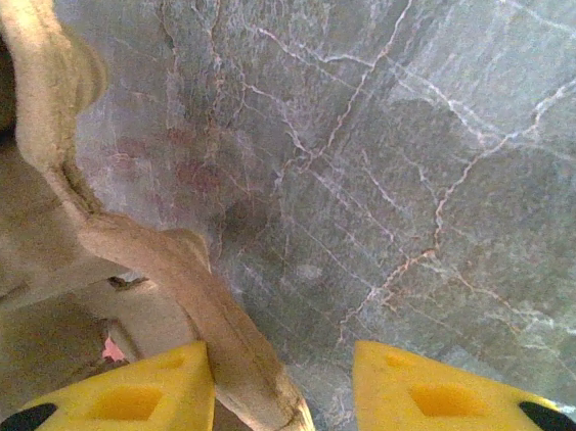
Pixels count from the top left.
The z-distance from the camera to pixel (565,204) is 0.07 m.
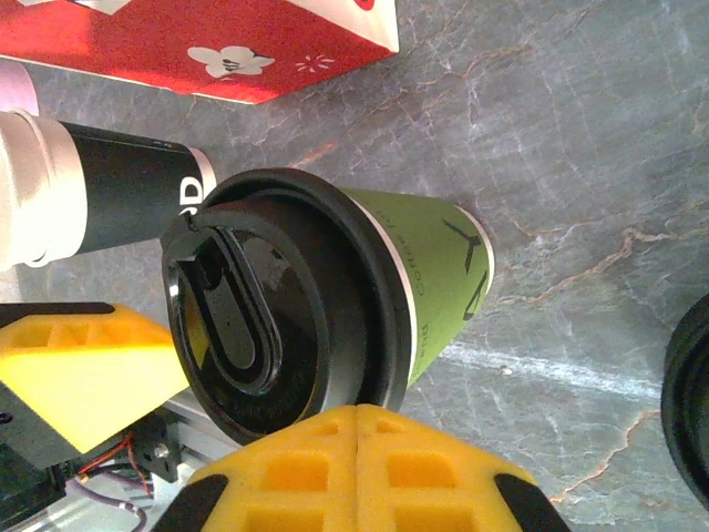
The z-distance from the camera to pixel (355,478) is 0.06 m.
